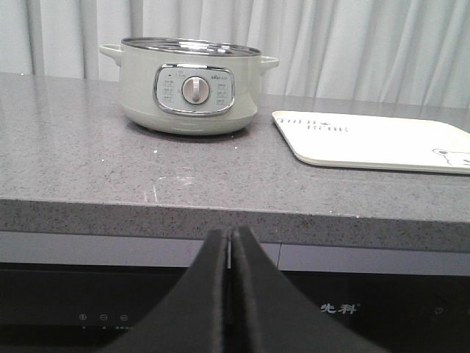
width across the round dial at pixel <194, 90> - 38 millimeters
